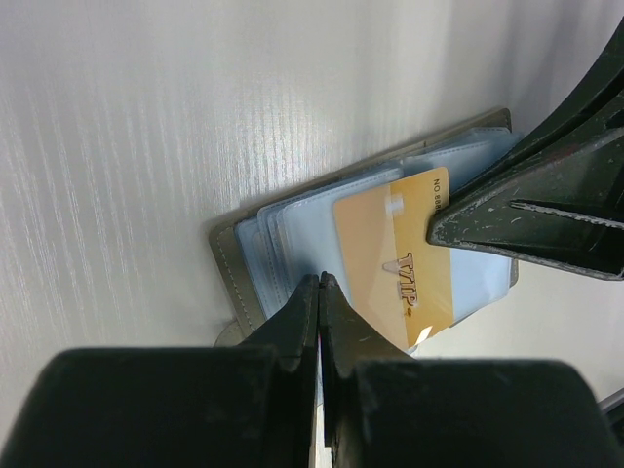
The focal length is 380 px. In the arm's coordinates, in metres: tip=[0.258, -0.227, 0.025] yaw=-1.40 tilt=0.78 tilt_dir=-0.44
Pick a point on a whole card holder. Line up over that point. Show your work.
Whole card holder: at (291, 239)
Spot straight below the gripper: (302, 272)
Error right in the image ≈ -0.009 m
Error up in the image ≈ 0.019 m
Image right, in the arm's axes = (cos(yaw), sin(yaw)) = (cos(-1.40), sin(-1.40)) = (0.170, -0.985)
Image up, in the arm's axes = (-sin(yaw), cos(yaw)) = (0.985, 0.170)
Move = error right × image right + error up × image up = -0.009 × (0.170, -0.985) + 0.019 × (0.985, 0.170) = (0.017, 0.012) m
Target = tip + move = (0.258, -0.227) + (0.017, 0.012) = (0.275, -0.215) m
Length of the move = √(0.017² + 0.012²) = 0.021 m
Lined up to begin with (within 0.02 m)? 0.021 ≥ 0.02, so no
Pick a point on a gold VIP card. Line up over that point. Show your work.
Gold VIP card: at (392, 261)
Spot straight below the gripper: (302, 272)
Error right in the image ≈ 0.039 m
Error up in the image ≈ 0.001 m
Image right, in the arm's axes = (cos(yaw), sin(yaw)) = (cos(-1.40), sin(-1.40)) = (0.170, -0.985)
Image up, in the arm's axes = (-sin(yaw), cos(yaw)) = (0.985, 0.170)
Move = error right × image right + error up × image up = 0.039 × (0.170, -0.985) + 0.001 × (0.985, 0.170) = (0.008, -0.038) m
Target = tip + move = (0.258, -0.227) + (0.008, -0.038) = (0.266, -0.265) m
Length of the move = √(0.008² + (-0.038)²) = 0.039 m
Lined up to begin with (within 0.02 m)? 0.039 ≥ 0.02, so no
